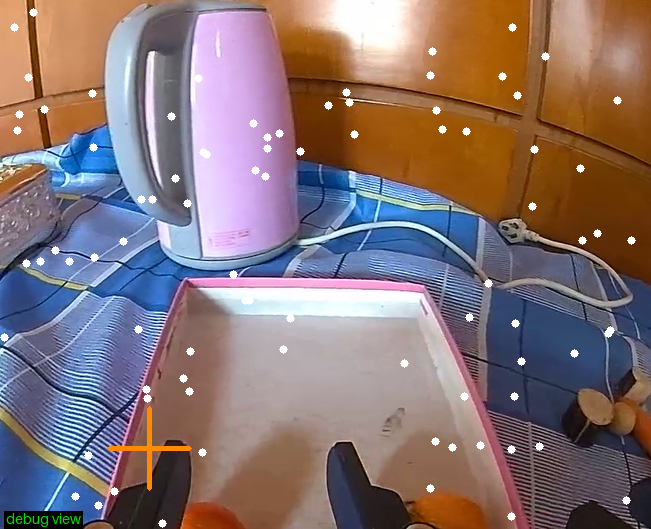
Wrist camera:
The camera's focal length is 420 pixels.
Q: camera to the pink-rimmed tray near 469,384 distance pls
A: 9.3in.
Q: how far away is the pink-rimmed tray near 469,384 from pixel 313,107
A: 16.2in.
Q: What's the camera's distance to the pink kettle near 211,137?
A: 12.8in.
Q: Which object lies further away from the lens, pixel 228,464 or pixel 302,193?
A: Pixel 302,193.
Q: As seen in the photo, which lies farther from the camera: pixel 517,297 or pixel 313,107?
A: Pixel 313,107.
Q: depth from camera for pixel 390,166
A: 21.1in.
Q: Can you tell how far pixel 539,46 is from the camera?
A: 16.4in.
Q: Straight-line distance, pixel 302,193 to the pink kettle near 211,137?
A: 9.2in.
